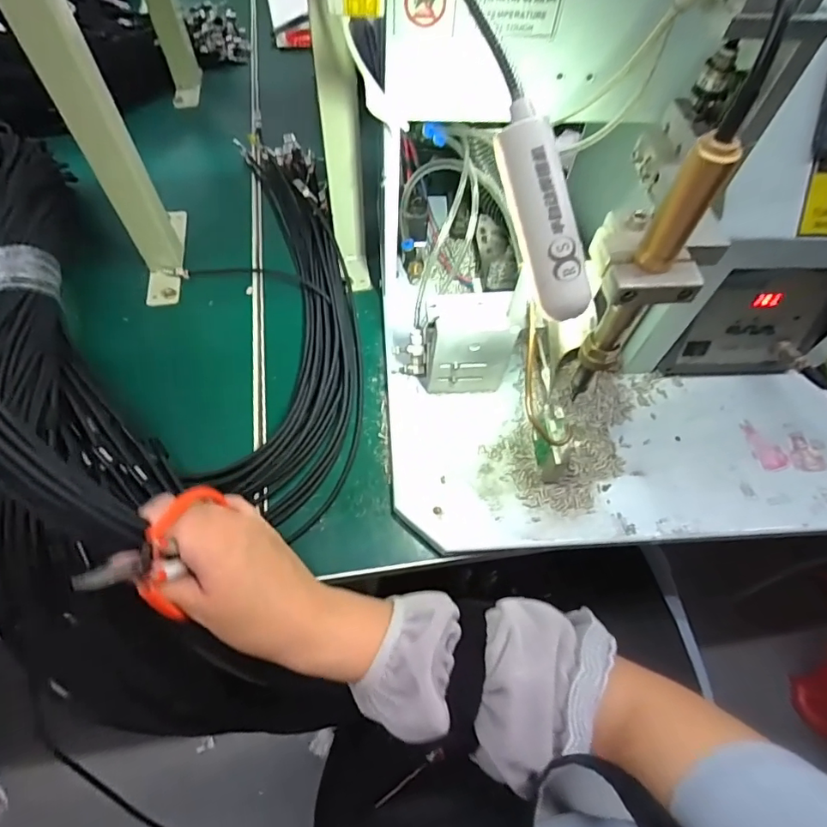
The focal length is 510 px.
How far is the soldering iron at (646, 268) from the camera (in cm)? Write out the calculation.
Opposite edges: (741, 150), (572, 397)
Real span across the line of sight ≈ 14.7 cm
Apparent span = √((741 − 572)² + (397 − 150)²) = 299 px
Depth = focal length × real span ÷ apparent span = 510 × 14.7 ÷ 299 = 25.1 cm
